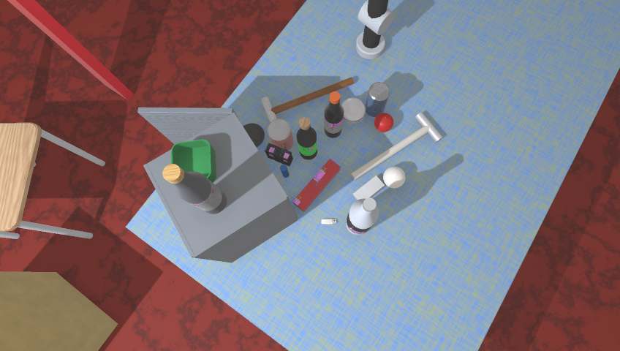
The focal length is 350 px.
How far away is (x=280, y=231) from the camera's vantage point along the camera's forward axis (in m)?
1.091

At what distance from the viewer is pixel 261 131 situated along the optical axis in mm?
1176

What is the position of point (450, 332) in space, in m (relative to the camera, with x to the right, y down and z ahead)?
(0.401, 0.450, 0.994)

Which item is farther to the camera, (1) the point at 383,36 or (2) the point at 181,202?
(1) the point at 383,36

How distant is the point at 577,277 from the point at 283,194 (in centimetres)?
157.5

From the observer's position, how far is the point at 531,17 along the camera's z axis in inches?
50.16

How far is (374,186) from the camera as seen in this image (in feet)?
3.601

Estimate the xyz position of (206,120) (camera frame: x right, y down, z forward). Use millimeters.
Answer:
(-269, -143, 901)

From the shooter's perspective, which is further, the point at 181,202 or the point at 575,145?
the point at 575,145

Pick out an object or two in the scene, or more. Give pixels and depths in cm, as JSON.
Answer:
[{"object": "bottle", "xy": [307, 140], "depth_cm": 100.7}, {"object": "box", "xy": [316, 185], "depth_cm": 109.1}, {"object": "can", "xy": [353, 110], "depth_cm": 116.1}]

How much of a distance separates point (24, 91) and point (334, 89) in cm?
190.0

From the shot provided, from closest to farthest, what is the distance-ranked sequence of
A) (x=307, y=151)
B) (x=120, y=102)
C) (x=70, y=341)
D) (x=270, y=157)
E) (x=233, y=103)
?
(x=307, y=151)
(x=270, y=157)
(x=233, y=103)
(x=70, y=341)
(x=120, y=102)

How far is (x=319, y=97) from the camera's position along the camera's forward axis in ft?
3.998

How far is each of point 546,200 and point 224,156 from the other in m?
0.989

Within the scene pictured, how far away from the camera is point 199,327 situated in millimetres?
1597

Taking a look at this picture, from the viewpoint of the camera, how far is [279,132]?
1.068 m

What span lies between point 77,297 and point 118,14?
1.631 meters

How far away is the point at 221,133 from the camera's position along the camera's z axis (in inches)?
33.12
